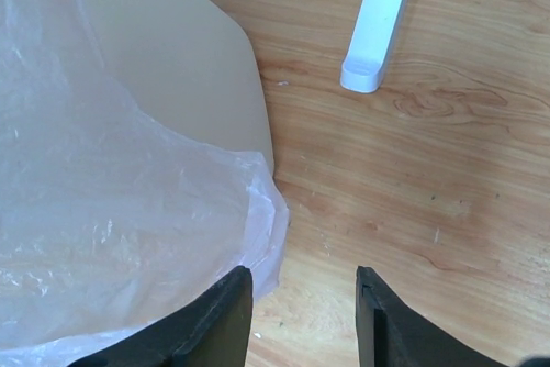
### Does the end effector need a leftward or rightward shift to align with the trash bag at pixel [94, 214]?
To bring the tool in line with the trash bag at pixel [94, 214], nudge it left.

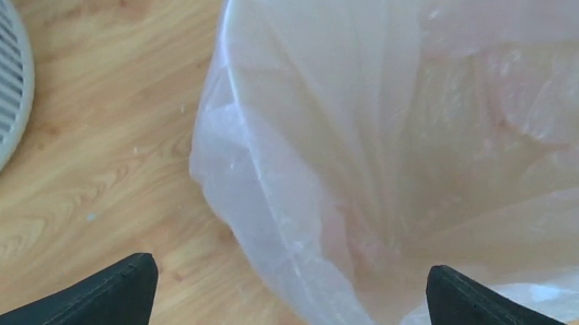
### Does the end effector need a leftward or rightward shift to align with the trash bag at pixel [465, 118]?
To bring the tool in line with the trash bag at pixel [465, 118], nudge it right.

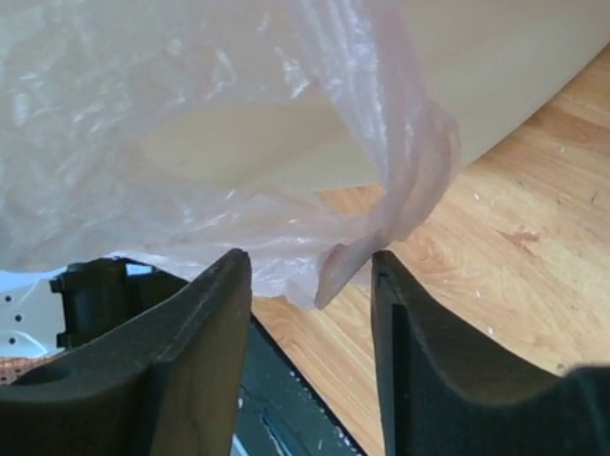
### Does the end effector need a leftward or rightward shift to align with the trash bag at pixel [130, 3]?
To bring the tool in line with the trash bag at pixel [130, 3], nudge it left.

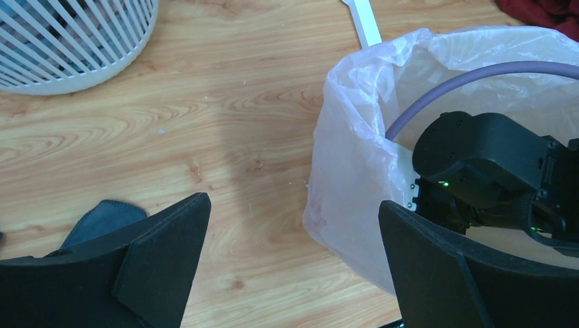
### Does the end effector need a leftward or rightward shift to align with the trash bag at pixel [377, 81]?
To bring the tool in line with the trash bag at pixel [377, 81], nudge it right.

